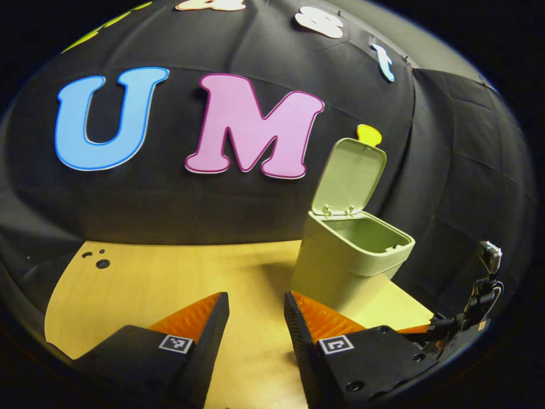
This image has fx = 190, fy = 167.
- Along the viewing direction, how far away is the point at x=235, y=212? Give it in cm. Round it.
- 57 cm
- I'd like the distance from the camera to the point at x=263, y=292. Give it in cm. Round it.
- 45 cm
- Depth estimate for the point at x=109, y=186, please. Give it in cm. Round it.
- 36 cm
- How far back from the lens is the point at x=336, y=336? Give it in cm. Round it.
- 7 cm
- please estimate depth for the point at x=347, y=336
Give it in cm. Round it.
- 7 cm
